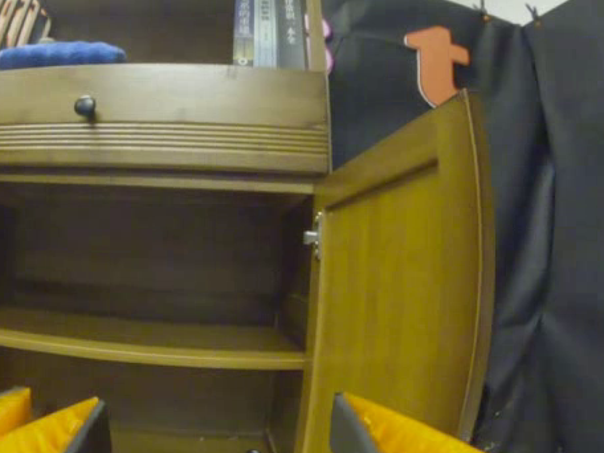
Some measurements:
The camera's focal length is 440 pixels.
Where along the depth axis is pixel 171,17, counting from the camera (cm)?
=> Around 87.1 centimeters.
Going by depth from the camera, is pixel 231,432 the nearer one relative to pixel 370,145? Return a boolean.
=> True
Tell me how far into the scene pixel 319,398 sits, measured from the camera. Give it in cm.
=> Around 42.7 centimeters.
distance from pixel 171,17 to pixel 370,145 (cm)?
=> Around 58.6 centimeters.
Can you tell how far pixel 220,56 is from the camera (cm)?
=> Around 88.9 centimeters.
